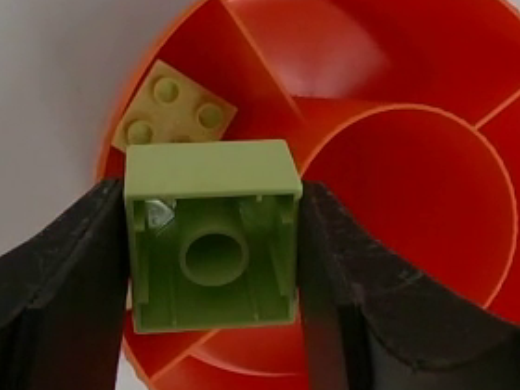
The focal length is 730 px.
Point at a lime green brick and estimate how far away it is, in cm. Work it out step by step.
Location: (210, 207)
Opposite edges: (211, 143), (217, 325)
Size in pixels = sqrt((217 - 211)^2 + (325 - 143)^2) = 182 px
Actual size ≈ 3.5 cm
Depth = focal length * actual size / size in pixels = 730 * 3.5 / 182 = 14.0 cm
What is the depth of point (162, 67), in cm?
20.5
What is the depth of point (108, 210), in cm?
12.4
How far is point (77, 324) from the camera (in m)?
0.097
